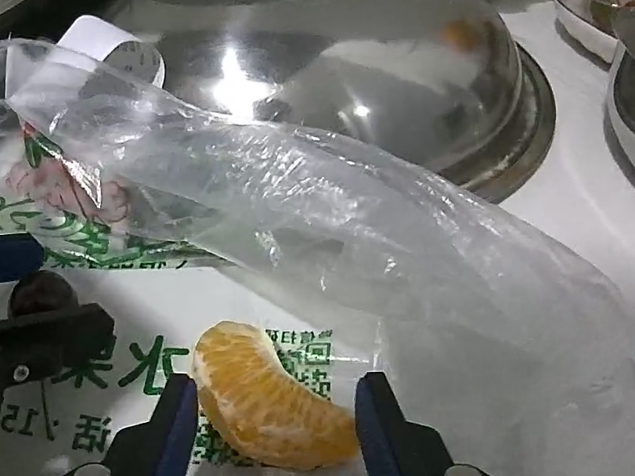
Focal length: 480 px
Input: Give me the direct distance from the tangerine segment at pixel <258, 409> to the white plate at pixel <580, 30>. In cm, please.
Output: About 34.5 cm apart.
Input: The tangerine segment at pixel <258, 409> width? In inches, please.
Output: Close to 1.0 in.
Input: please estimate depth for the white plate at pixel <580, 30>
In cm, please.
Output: I'd estimate 27.6 cm.
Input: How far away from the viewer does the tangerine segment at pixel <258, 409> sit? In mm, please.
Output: 121 mm from the camera.
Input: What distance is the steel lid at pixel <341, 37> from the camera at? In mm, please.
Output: Around 195 mm.
